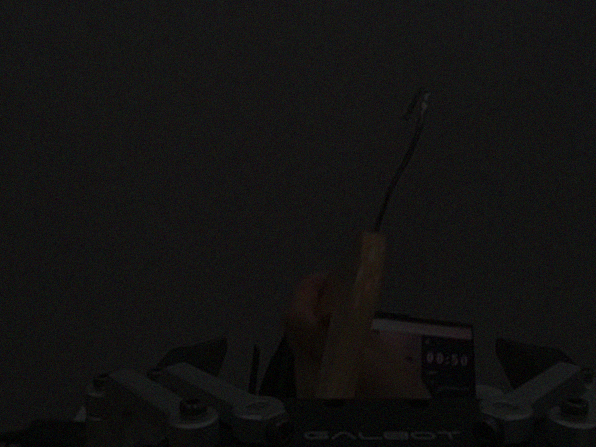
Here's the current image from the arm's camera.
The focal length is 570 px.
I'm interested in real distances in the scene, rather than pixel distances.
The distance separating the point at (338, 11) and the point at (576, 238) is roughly 72.3 cm.
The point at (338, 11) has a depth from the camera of 115.1 cm.
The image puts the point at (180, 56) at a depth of 110.7 cm.
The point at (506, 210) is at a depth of 121.8 cm.
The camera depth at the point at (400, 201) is 114.5 cm.
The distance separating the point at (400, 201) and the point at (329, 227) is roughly 15.3 cm.
